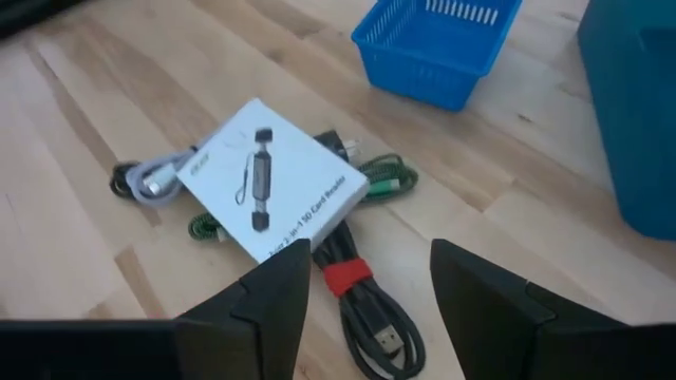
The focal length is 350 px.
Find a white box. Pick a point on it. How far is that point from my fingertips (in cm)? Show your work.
Where the fingertips would meet: at (371, 250), depth ≈ 10.9 cm
White box: at (282, 207), depth ≈ 22.0 cm
Forward = object depth − fingertip depth = 22.0 − 10.9 = 11.1 cm
Right of the fingertips ≈ -4.6 cm
Down from the fingertips ≈ -0.9 cm
Straight-line distance = √(forward² + right² + down²) = √(11.1² + (-4.6)² + (-0.9)²) = 12.0 cm
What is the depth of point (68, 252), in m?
0.266
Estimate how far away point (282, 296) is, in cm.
7.3
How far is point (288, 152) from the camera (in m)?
0.237
